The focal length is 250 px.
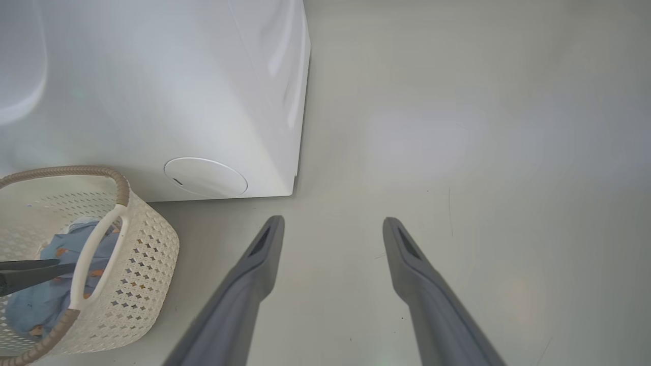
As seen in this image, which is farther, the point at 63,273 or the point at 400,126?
the point at 400,126

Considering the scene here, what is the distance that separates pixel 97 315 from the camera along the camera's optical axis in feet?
0.789

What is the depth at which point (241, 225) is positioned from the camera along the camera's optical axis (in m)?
0.396

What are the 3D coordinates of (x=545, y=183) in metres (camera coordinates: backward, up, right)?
(-0.358, -0.004, 0.324)

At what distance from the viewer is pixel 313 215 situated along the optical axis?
385 mm

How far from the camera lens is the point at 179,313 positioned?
0.339 m

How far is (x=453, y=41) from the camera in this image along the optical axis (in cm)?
56.5

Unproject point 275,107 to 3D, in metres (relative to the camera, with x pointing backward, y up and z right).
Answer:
(-0.314, 0.093, -0.061)

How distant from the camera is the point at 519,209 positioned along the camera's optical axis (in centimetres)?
34.5

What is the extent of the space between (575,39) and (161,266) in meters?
0.891

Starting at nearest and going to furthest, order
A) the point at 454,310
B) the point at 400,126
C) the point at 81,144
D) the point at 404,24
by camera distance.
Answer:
1. the point at 454,310
2. the point at 81,144
3. the point at 400,126
4. the point at 404,24

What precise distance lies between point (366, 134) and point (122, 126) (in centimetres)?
35.1

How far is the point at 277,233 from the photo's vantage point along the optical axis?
92 mm

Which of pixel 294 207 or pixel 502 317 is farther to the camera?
pixel 294 207

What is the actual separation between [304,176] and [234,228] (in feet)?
0.454

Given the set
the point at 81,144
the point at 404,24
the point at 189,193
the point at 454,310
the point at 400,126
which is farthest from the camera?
the point at 404,24

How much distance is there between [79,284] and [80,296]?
0.037 ft

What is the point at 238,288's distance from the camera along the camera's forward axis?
6.7cm

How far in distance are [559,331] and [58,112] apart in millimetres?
583

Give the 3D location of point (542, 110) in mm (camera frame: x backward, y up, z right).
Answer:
(-427, 125, 382)

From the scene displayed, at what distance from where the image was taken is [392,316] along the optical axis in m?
0.302

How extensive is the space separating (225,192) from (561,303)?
0.453 metres

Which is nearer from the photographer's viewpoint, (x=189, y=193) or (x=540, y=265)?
(x=540, y=265)
